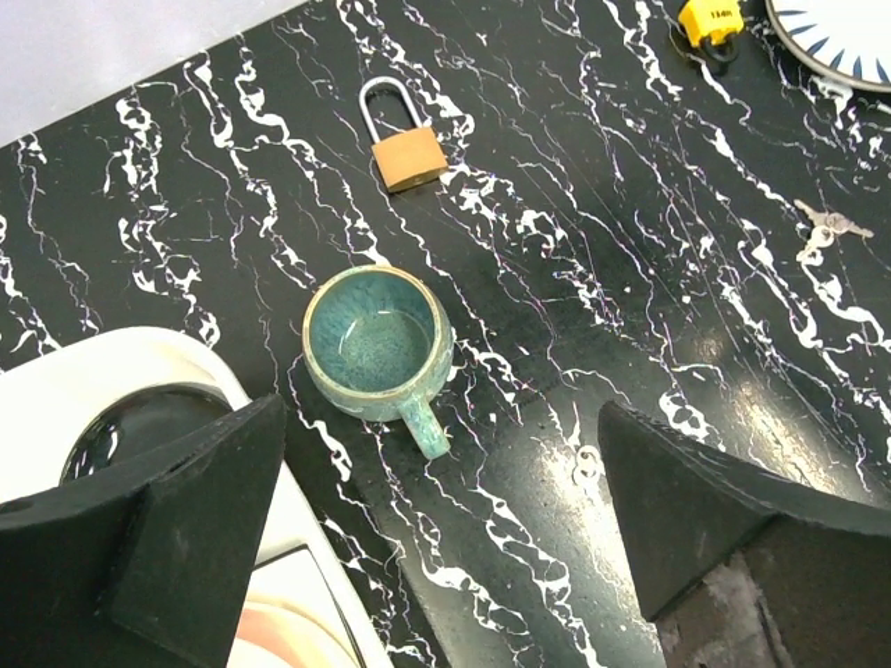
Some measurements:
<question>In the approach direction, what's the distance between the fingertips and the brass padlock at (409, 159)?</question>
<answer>around 0.340 m</answer>
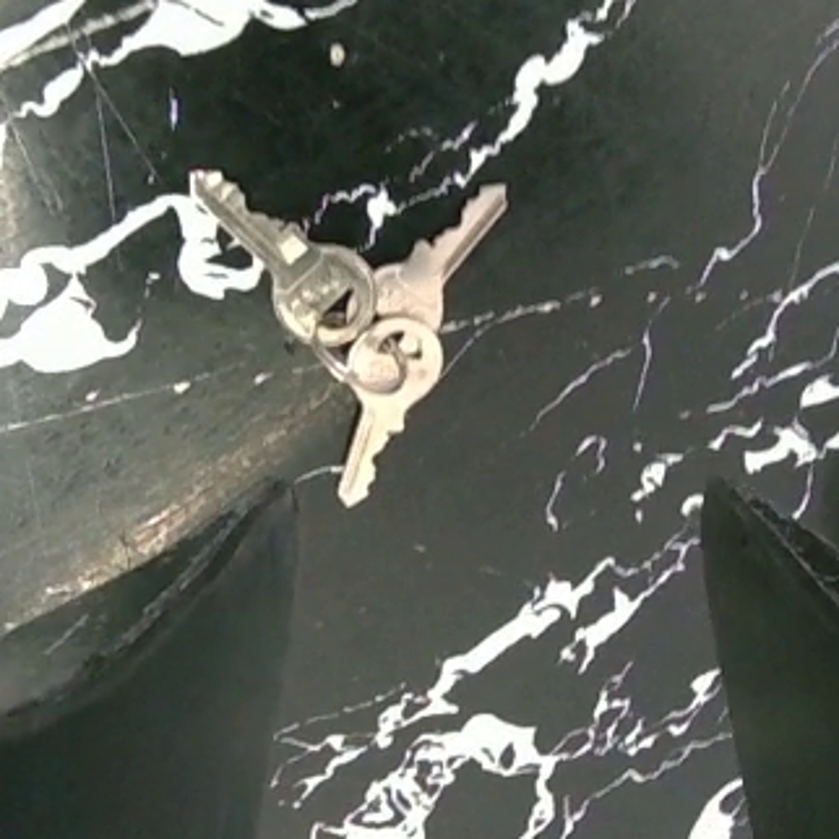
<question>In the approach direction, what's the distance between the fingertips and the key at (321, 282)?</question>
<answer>around 0.049 m</answer>
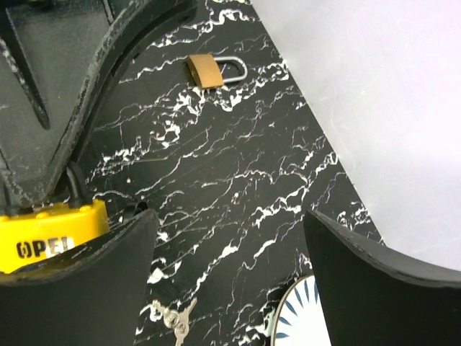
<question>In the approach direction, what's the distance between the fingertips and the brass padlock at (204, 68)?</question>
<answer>around 0.336 m</answer>
